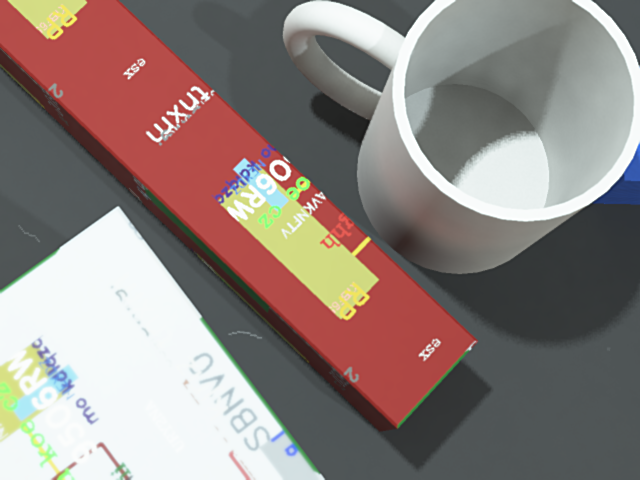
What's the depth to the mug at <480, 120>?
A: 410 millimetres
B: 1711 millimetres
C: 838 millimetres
A
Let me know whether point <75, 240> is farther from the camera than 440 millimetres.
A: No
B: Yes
A
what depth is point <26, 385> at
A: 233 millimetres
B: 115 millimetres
A
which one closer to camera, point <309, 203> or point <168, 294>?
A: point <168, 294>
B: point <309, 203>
A
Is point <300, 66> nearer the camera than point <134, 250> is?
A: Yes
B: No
B
